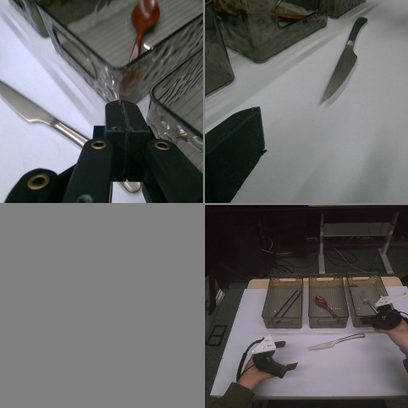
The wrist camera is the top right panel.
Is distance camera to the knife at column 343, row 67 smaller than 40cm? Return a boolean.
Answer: True
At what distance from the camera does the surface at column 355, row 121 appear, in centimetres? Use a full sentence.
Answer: The estimated depth of the surface at column 355, row 121 from the camera is 17.2cm.
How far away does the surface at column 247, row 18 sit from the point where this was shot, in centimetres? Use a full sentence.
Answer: Seen from the camera, the surface at column 247, row 18 lies at a depth of 19.3cm.
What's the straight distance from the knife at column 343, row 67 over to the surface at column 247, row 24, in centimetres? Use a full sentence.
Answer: The distance separating the knife at column 343, row 67 and the surface at column 247, row 24 is roughly 11.3cm.
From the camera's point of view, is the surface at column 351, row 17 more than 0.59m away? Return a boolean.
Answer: False
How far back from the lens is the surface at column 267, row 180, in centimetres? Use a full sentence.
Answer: The surface at column 267, row 180 appears at a camera distance of 13.6cm.
